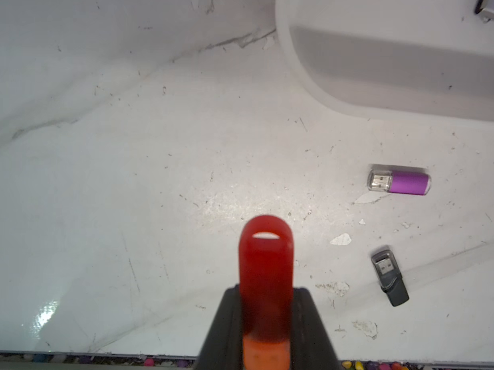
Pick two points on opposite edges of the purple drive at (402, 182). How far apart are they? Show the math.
Real span ~ 5.1 cm
Opposite edges: (368, 180), (430, 184)
Apparent span = sqrt((430 - 368)**2 + (184 - 180)**2) = 62 px
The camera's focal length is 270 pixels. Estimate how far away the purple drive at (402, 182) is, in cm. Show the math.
Depth = focal length * real span / apparent span = 270 * 5.1 / 62 = 22.2 cm
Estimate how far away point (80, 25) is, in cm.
18.1
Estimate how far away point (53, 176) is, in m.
0.20
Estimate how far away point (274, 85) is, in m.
0.20
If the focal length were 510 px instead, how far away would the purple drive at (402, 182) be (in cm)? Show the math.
Depth = focal length * real span / apparent span = 510 * 5.1 / 62 = 42.0 cm
